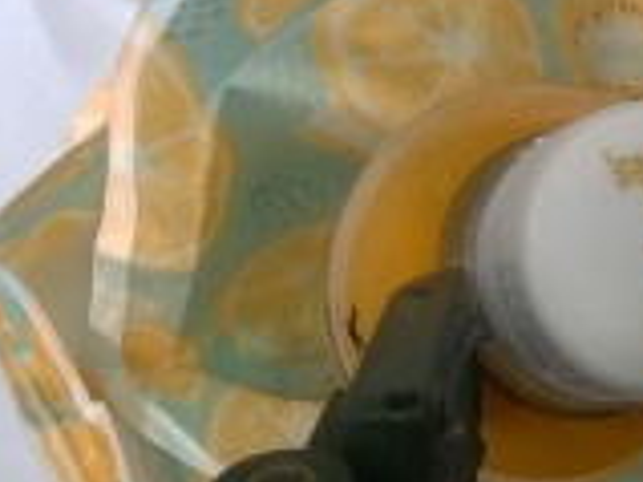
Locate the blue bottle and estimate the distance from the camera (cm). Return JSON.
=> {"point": null, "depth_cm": null}
